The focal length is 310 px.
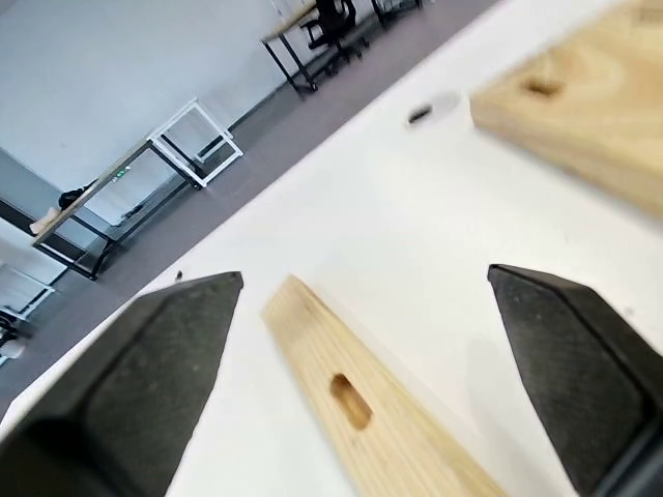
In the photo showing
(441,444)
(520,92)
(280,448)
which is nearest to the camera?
(441,444)

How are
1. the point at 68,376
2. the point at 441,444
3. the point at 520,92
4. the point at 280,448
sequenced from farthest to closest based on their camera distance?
the point at 520,92 > the point at 280,448 > the point at 441,444 > the point at 68,376

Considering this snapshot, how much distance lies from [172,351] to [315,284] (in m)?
0.21

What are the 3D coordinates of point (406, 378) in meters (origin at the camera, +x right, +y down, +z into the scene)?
(0.037, 0.063, 0.174)

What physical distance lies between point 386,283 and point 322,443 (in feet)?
0.37

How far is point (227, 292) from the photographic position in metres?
0.09

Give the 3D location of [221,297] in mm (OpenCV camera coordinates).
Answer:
(-33, 9, 86)

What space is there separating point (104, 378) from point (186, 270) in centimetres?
42.4

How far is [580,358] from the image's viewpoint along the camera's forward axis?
0.198 ft

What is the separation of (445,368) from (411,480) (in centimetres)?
5.7

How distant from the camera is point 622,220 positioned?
17.0 centimetres

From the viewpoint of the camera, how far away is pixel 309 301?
0.24 meters

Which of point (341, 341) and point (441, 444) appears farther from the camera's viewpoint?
point (341, 341)

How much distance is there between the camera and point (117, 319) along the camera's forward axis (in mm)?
62

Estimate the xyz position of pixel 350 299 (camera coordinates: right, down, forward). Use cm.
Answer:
(0.9, 2.7, 23.9)

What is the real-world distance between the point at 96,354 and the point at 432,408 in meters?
0.14

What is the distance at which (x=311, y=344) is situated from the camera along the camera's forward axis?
0.21m

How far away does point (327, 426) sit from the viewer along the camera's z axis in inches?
6.52

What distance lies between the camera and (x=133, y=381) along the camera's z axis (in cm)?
5.5

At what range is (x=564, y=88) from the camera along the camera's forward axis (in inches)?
9.15

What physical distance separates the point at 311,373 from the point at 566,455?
14.6cm

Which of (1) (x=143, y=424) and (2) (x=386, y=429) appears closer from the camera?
(1) (x=143, y=424)

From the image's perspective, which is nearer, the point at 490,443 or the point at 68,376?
the point at 68,376
